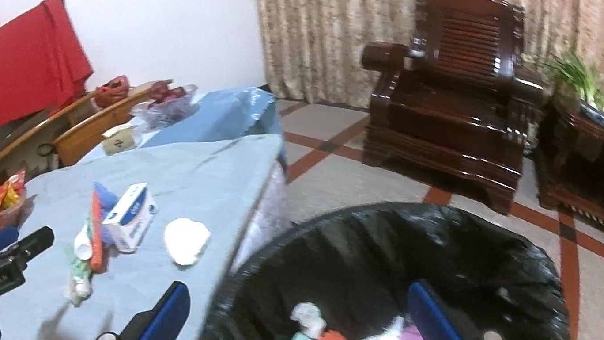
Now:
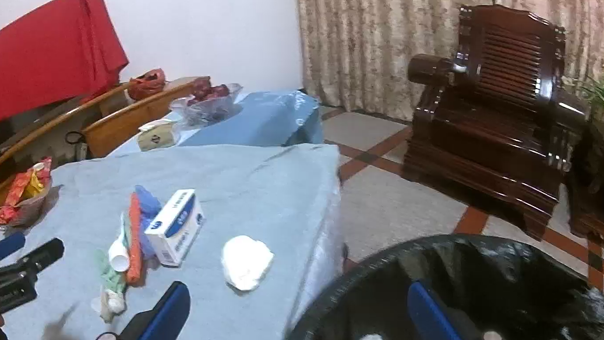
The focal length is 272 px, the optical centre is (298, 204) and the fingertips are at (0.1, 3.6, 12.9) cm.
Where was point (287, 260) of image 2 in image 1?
[219, 236]
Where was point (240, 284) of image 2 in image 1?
[180, 260]
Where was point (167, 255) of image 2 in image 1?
[123, 242]
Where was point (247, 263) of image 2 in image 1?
[186, 241]
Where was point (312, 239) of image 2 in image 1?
[243, 217]
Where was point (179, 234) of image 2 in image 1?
[133, 222]
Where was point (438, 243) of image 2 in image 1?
[360, 212]
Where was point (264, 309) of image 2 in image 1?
[198, 278]
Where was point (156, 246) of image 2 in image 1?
[113, 234]
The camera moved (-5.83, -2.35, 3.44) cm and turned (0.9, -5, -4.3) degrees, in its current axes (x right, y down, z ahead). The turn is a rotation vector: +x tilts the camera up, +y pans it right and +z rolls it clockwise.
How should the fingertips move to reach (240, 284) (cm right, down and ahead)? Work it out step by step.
Match in image 1: (180, 260)
Lens distortion: too large to triangulate
Depth ≈ 27.6 cm
Right of the camera ≈ -6.2 cm
Down from the camera ≈ 8.5 cm
From the fingertips = (right, down, depth) − fingertips = (-6.2, 8.5, 27.6) − (0.1, 3.6, 12.9) = (-6.3, 4.9, 14.7) cm
Between the fingers? no
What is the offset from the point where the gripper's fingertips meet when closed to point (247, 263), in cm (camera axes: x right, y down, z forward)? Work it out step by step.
Match in image 1: (186, 241)
Lens distortion: too large to triangulate
Depth ≈ 28.2 cm
Right of the camera ≈ -5.5 cm
Down from the camera ≈ 6.3 cm
From the fingertips = (right, down, depth) − fingertips = (-5.5, 6.3, 28.2) − (0.1, 3.6, 12.9) = (-5.6, 2.7, 15.3) cm
Between the fingers? no
